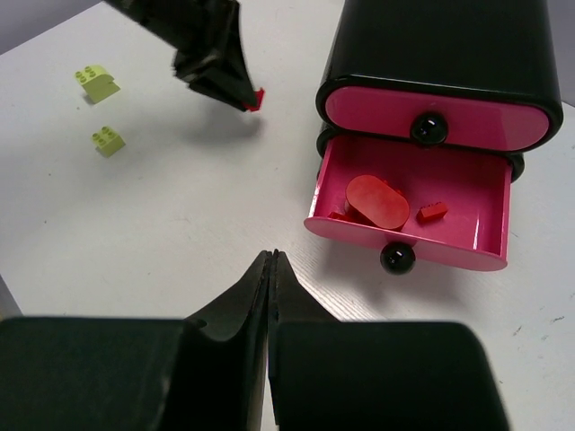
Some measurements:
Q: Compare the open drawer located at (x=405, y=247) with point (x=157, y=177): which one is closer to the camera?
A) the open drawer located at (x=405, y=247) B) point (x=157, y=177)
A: A)
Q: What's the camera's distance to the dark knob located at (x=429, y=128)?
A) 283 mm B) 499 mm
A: A)
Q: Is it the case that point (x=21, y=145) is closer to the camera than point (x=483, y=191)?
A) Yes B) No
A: B)
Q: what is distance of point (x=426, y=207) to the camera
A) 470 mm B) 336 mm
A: B)
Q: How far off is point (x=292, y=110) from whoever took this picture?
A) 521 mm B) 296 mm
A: A)
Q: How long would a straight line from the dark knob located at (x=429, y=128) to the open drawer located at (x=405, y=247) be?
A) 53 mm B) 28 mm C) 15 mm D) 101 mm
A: D)
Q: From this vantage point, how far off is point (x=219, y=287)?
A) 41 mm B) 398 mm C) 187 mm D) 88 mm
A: B)
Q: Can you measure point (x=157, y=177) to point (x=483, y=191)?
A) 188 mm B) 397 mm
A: B)
